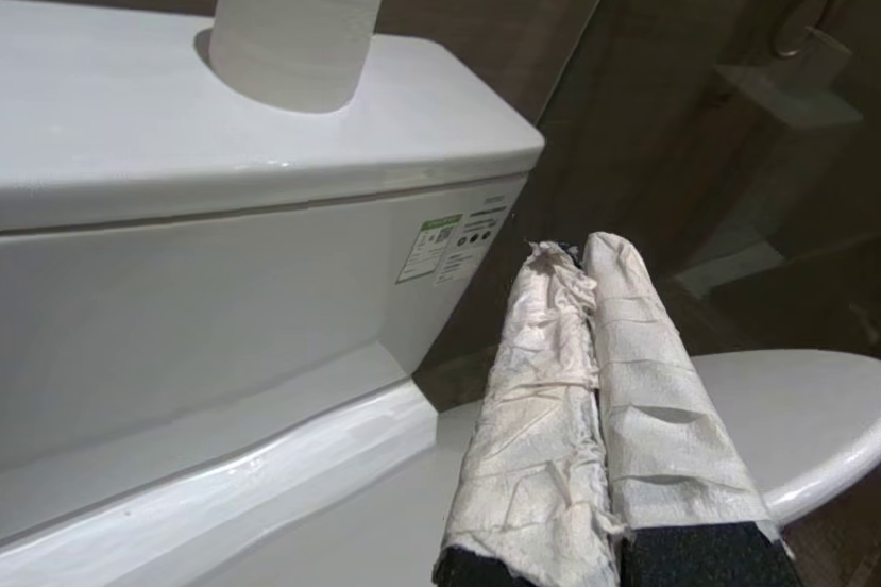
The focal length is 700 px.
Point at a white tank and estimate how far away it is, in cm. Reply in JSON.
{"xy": [188, 254], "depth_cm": 36.8}
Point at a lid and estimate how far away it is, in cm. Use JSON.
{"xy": [51, 116], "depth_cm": 32.0}
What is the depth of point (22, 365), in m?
0.347
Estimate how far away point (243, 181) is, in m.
0.362
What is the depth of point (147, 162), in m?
0.327
